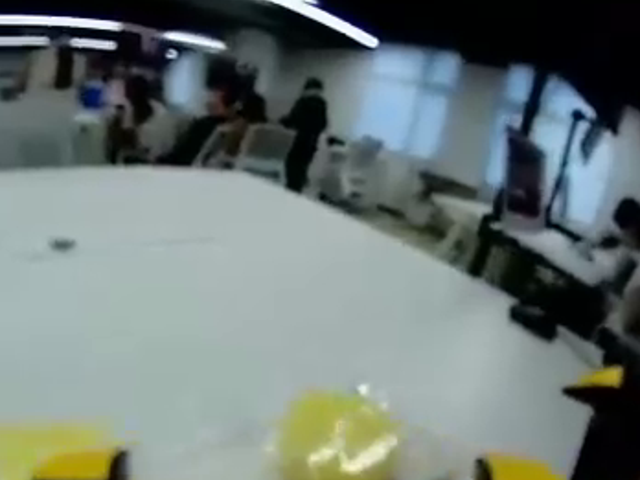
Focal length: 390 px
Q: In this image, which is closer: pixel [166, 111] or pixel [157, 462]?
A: pixel [157, 462]
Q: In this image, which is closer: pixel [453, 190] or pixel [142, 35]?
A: pixel [142, 35]
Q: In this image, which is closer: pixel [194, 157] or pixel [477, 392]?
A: pixel [477, 392]
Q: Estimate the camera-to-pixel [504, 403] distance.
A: 0.35 meters
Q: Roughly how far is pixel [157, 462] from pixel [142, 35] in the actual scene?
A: 3.49 meters
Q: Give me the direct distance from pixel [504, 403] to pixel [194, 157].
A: 2.00 meters
